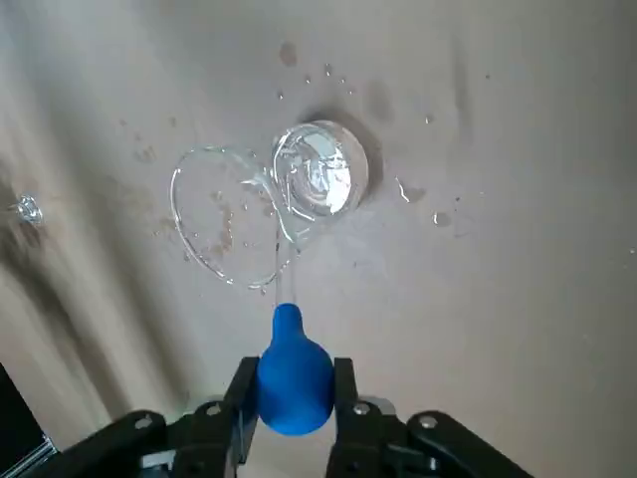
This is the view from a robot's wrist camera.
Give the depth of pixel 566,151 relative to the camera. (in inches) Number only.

9.1

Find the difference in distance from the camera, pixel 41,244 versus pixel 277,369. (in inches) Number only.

21.9

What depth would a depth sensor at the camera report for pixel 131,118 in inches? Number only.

16.7

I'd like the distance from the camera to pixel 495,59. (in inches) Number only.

9.1

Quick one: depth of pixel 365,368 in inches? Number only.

15.4

